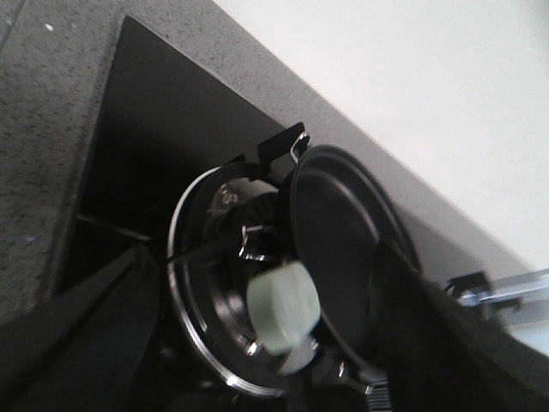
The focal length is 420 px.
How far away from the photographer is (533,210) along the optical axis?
0.869 metres

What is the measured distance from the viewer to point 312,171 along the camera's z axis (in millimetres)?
323

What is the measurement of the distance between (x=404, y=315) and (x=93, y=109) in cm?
25.3

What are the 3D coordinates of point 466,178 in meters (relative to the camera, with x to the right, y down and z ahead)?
(0.340, -0.014, 0.754)

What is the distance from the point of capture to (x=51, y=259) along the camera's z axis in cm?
22.6

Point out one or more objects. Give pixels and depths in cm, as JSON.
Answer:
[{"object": "black pan", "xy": [334, 249], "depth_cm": 31.2}]

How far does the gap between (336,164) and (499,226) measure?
74.3 centimetres

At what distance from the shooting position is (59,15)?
290 mm

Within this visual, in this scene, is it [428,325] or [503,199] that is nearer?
[428,325]

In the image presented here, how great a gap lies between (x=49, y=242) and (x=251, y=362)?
145 millimetres

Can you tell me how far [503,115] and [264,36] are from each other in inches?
14.35

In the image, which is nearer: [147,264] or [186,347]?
[147,264]

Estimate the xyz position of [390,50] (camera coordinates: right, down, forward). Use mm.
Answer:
(136, -160, 496)

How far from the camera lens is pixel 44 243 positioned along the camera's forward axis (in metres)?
0.227

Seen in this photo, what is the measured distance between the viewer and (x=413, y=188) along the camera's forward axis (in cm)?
67.7

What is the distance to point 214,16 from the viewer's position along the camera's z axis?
1.421 feet

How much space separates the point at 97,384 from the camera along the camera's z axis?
8.0 centimetres

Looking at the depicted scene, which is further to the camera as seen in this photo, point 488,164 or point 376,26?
point 488,164
